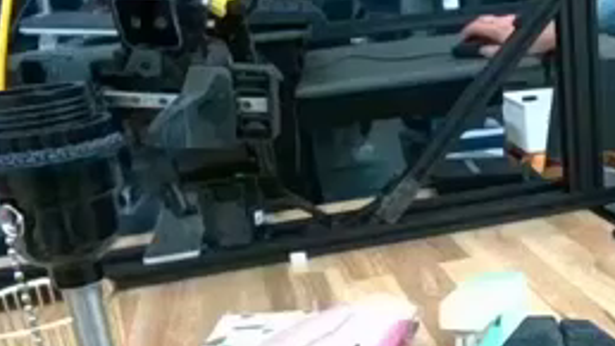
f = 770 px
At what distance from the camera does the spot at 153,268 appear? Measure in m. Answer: About 0.756 meters.
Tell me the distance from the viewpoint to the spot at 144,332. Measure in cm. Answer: Looks like 65.1 centimeters.
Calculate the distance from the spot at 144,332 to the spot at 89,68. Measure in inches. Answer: Roughly 8.3 inches in a straight line.
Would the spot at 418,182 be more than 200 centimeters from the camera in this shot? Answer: no
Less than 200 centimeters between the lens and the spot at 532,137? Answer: yes
